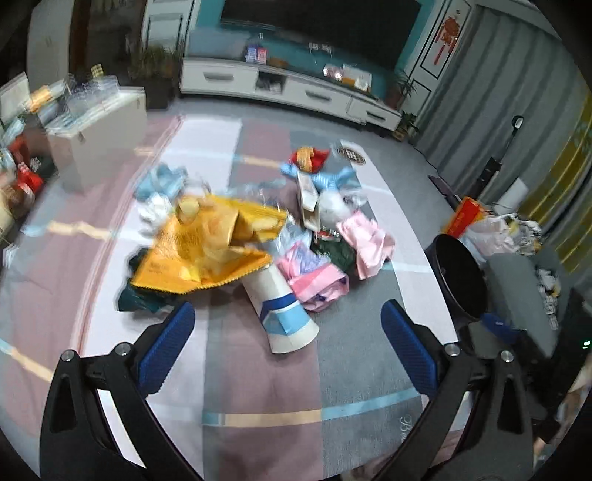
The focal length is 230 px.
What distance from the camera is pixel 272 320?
0.20 metres

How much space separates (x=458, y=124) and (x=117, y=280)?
2.85 metres

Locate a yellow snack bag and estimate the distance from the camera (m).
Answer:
(207, 248), 0.179 m

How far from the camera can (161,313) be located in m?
0.21

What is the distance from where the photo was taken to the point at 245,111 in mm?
1575

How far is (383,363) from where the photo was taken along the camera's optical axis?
0.24 meters

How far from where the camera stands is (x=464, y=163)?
1.71 m

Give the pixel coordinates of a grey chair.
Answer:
(518, 296)

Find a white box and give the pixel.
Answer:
[100, 141]

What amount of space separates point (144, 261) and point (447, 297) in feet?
1.58

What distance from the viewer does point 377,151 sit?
70.61 inches

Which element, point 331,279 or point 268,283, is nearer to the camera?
point 268,283

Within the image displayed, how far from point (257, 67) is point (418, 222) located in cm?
162.6

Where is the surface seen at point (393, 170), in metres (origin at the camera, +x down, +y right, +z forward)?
(-0.550, 0.875, 1.654)

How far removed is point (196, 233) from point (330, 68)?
220.9 centimetres

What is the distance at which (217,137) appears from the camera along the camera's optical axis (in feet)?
1.49

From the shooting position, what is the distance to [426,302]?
327 mm

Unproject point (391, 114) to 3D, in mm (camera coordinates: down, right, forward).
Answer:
(-1227, 1048, 1845)

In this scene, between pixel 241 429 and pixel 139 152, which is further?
pixel 139 152

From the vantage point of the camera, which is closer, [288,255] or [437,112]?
[288,255]
